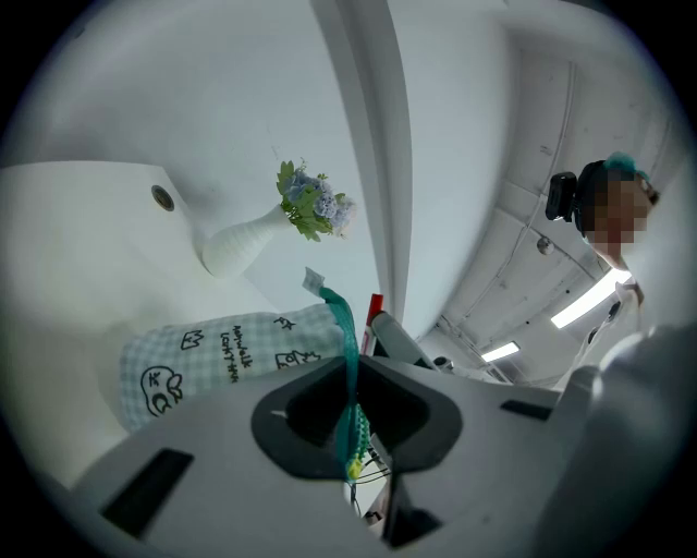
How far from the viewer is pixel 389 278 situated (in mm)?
1326

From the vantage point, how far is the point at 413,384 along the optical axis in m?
0.07

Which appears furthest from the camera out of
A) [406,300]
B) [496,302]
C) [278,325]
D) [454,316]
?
[454,316]

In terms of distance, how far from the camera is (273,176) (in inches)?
17.97

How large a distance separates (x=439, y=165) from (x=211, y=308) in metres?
0.95

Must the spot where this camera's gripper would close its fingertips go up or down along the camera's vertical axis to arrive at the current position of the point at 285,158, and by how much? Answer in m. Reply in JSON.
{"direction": "up", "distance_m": 0.440}

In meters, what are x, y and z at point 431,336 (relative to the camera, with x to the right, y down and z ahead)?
(2.458, 1.771, 4.538)

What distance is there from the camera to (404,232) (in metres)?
0.87

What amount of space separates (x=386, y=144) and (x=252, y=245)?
66.3 cm

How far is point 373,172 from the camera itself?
646 mm

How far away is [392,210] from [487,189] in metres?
1.05

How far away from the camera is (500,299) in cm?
235.3

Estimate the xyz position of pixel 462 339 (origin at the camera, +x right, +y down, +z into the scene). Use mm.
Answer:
(2986, 1650, 3756)

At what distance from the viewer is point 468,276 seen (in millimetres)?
2638

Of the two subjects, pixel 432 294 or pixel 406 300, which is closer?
pixel 406 300

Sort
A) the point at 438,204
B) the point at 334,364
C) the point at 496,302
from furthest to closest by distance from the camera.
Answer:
the point at 496,302 > the point at 438,204 > the point at 334,364

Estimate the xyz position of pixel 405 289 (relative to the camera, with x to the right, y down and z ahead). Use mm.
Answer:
(447, 92, 1299)

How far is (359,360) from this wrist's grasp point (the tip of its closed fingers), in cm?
1.3

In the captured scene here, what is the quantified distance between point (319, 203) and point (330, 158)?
0.40 meters

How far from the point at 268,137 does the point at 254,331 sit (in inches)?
22.03

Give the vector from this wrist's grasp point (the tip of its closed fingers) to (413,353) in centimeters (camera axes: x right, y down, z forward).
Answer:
(5.3, 2.0, 3.6)

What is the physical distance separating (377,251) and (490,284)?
2617 mm

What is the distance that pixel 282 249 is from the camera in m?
0.65

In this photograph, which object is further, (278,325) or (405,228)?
(405,228)

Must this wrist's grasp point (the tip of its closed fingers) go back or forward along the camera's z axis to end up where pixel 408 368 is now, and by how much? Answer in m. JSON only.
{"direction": "back", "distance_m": 0.027}

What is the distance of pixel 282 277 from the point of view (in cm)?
73.7
